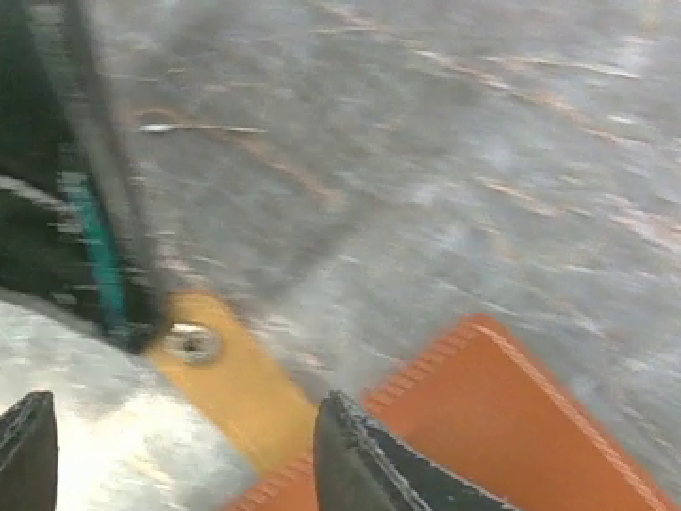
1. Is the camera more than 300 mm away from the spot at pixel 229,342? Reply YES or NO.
NO
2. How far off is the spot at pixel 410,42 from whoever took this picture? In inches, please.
9.2 in
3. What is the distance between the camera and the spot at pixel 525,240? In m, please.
0.213 m
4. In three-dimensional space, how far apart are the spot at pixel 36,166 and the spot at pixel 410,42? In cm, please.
12.1 cm
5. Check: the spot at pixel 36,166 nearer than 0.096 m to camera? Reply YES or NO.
NO
